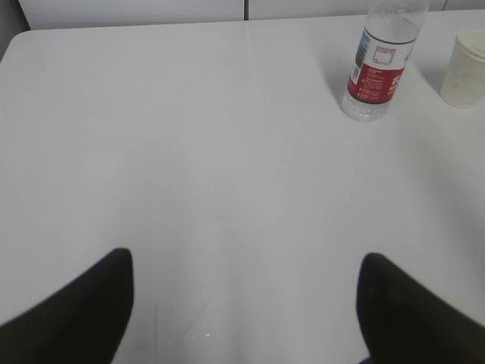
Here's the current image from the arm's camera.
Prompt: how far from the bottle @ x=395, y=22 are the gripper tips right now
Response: Approximately 0.349 m.

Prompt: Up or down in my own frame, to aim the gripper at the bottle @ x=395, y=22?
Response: Up.

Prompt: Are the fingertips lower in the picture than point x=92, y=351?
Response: No.

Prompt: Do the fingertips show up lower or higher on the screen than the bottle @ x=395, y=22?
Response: Lower.

